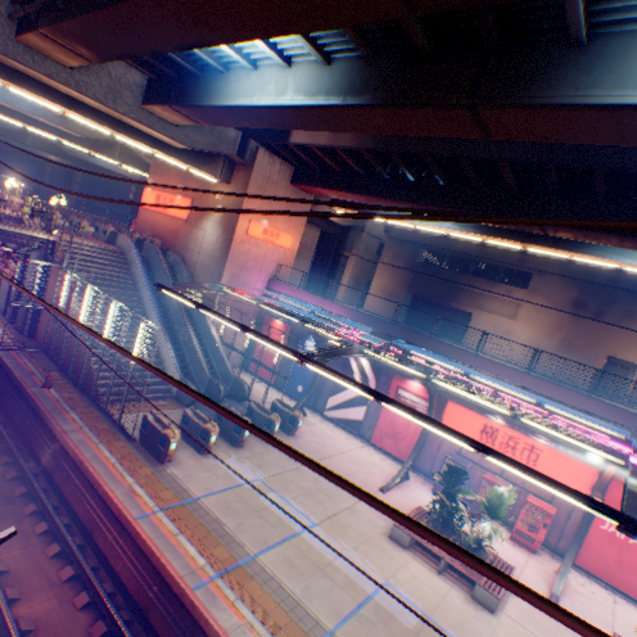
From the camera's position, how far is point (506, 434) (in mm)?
20109

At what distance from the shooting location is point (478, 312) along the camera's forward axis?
41.7 metres

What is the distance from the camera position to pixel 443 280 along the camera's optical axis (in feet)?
144

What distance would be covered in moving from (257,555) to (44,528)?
6589mm

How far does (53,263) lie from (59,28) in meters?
11.8

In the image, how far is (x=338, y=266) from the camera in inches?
1507

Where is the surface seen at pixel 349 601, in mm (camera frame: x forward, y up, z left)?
(11971, -8245, -869)

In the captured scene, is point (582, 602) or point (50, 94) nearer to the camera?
point (582, 602)

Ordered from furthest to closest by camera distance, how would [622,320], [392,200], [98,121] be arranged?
[622,320] → [392,200] → [98,121]

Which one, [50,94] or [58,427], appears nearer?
[58,427]

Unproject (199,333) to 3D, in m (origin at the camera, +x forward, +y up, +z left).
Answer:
(26.69, -0.98, 7.95)

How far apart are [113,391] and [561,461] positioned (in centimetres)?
2066

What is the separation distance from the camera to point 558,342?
37742mm

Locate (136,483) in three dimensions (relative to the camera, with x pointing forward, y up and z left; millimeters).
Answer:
(13781, -5721, 6336)

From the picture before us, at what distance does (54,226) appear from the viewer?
2473 centimetres

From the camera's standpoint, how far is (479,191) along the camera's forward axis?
2141 cm

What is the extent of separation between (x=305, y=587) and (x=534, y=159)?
17383mm

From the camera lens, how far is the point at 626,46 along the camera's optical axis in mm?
8898

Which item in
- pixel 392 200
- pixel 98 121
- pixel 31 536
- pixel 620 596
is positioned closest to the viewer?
pixel 31 536

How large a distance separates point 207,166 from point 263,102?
38.2 ft

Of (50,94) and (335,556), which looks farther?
(50,94)

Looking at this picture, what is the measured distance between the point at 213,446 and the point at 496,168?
1784 cm

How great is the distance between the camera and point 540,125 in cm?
1063
